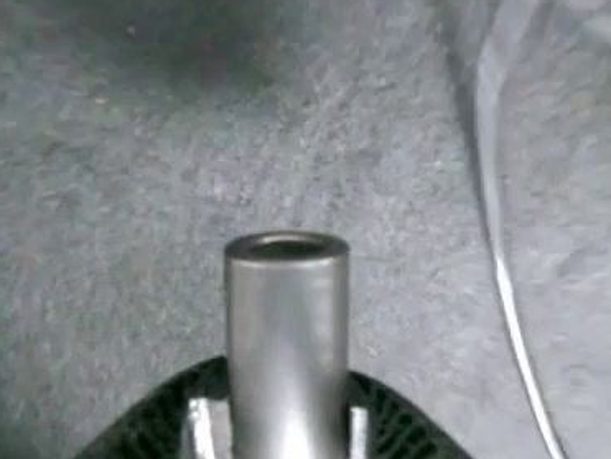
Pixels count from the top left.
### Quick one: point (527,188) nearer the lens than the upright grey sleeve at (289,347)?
No.

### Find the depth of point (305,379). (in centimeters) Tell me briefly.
The estimated depth of point (305,379) from the camera is 10.9 cm.

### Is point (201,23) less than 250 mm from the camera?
Yes.

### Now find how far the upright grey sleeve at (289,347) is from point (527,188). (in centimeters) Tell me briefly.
The real-world distance between point (527,188) and the upright grey sleeve at (289,347) is approximately 8.8 cm.

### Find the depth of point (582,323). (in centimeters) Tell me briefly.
Along the camera's viewing axis, point (582,323) is 18.8 cm out.

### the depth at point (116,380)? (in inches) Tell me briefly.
Seen from the camera, point (116,380) lies at a depth of 7.7 in.

